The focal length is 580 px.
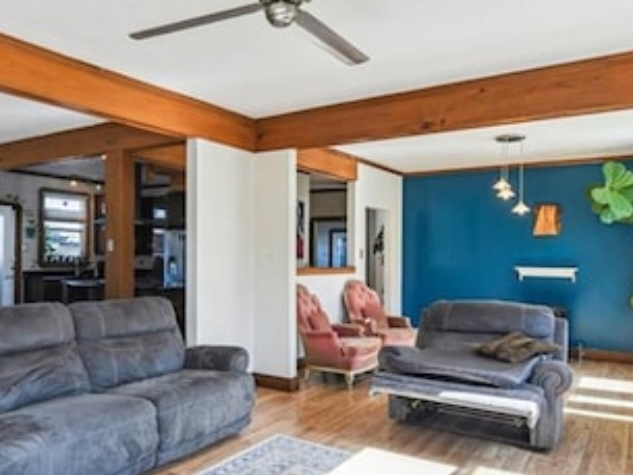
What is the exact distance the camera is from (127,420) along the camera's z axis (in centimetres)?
299

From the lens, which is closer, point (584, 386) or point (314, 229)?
point (584, 386)

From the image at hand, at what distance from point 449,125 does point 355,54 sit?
1.98 meters

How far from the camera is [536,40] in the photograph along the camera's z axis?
3.74 meters

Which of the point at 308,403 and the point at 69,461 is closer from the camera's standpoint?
the point at 69,461

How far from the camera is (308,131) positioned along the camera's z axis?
536cm

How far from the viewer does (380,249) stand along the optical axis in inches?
342

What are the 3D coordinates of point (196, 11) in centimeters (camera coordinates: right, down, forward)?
(-67, -122, 313)

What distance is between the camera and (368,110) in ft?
16.5

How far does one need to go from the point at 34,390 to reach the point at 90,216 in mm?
6873

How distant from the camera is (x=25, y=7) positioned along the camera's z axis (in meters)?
3.02

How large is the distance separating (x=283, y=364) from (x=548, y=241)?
4290 millimetres

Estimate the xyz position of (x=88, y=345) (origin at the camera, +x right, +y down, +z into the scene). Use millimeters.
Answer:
(-1502, 708, 3598)

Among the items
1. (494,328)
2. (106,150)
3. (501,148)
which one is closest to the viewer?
(494,328)

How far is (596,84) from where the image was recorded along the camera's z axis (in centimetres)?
410

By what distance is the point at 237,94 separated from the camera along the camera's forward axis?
480 centimetres

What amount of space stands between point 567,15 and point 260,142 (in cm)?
302

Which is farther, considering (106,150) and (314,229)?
(314,229)

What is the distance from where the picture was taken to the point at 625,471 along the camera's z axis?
3613mm

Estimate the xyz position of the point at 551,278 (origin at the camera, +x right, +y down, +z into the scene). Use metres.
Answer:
(3.02, 0.56, 7.87)

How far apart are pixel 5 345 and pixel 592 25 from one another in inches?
152

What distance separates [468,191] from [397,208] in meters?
1.02

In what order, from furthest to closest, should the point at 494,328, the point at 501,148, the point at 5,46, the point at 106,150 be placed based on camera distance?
1. the point at 501,148
2. the point at 106,150
3. the point at 494,328
4. the point at 5,46
